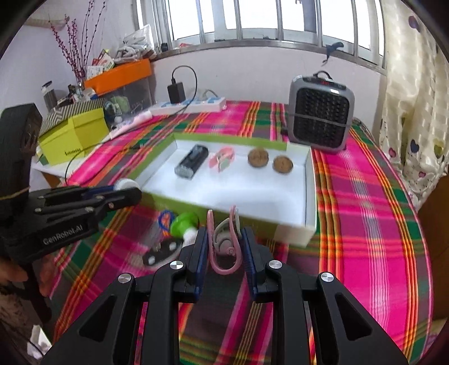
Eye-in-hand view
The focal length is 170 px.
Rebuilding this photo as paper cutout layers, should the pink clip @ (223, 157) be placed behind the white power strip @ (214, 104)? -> no
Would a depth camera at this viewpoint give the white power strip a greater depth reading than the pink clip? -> yes
